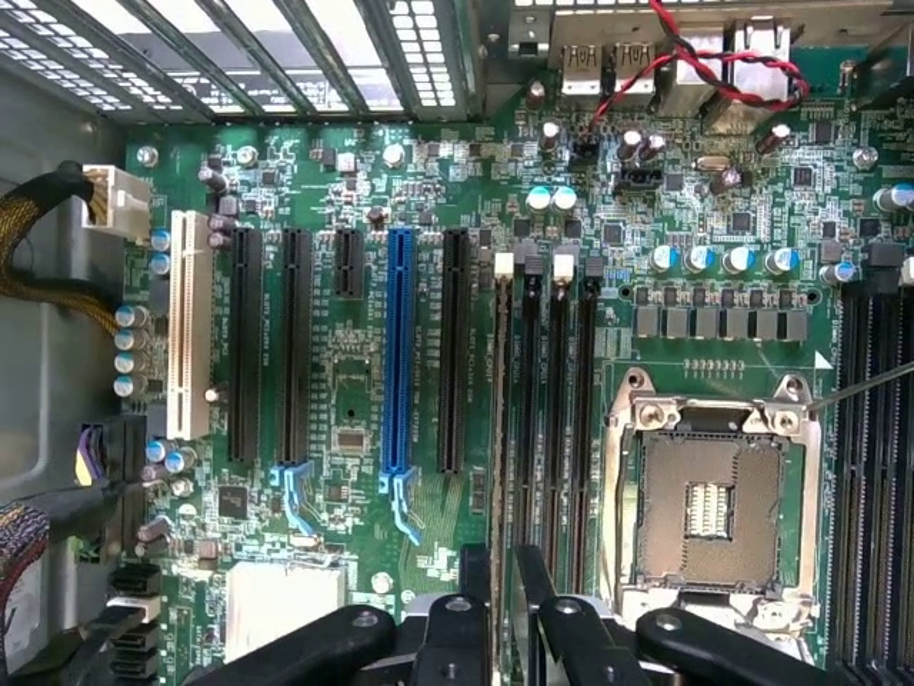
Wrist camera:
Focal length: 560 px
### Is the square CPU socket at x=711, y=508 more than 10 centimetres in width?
No

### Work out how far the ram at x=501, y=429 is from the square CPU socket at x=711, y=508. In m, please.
Best guess: 0.082 metres.

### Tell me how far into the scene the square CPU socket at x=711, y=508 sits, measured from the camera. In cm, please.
Roughly 20.6 centimetres from the viewpoint.

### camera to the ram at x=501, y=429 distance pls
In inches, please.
About 8.3 inches.

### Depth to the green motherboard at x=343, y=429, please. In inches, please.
It's roughly 8.6 inches from the lens.

